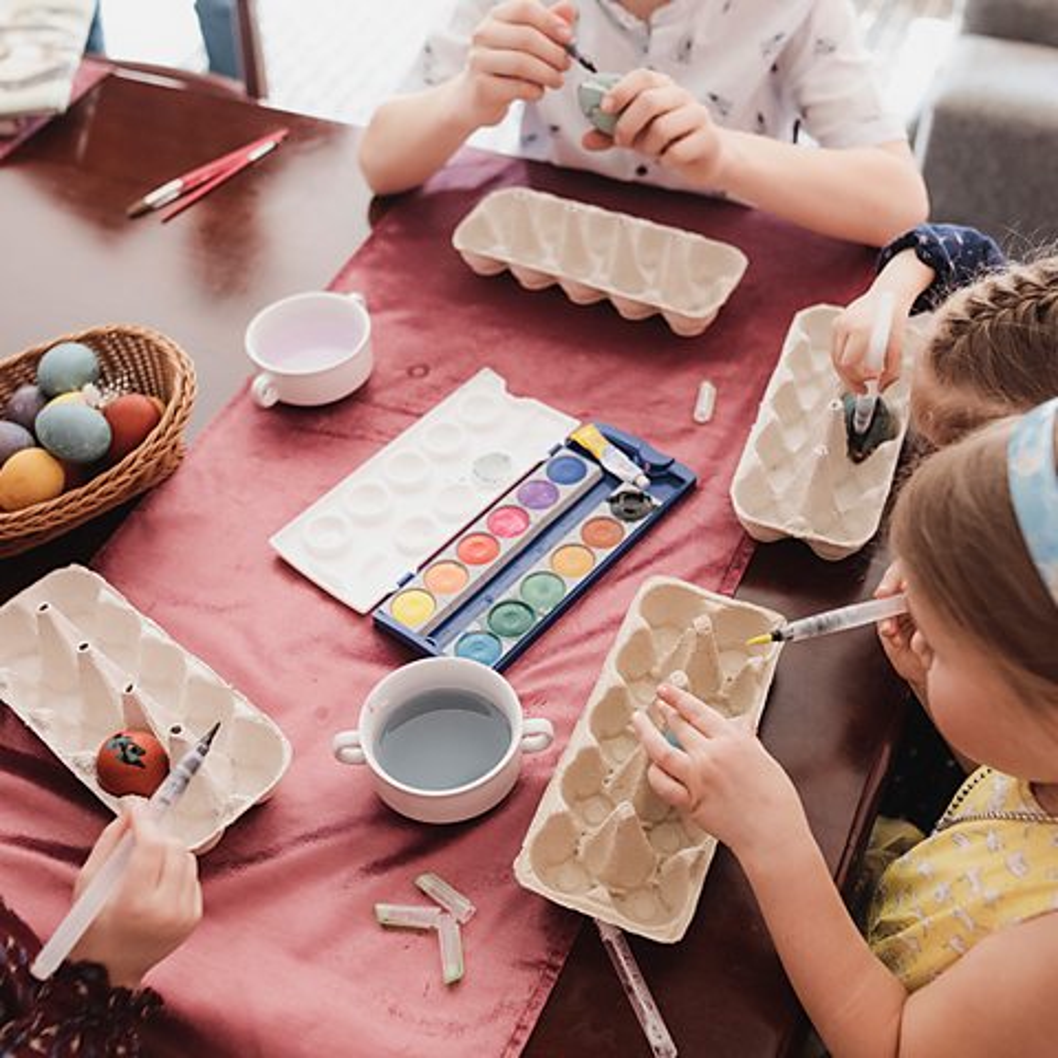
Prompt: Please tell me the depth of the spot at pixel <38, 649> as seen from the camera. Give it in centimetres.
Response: 120

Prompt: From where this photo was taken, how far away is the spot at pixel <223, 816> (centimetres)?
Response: 111

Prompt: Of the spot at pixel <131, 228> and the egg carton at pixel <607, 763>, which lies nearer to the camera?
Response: egg carton at pixel <607, 763>

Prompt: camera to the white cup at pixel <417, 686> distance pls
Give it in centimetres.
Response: 115

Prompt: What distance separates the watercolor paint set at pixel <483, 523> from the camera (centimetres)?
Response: 126

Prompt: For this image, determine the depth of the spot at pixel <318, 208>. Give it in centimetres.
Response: 152

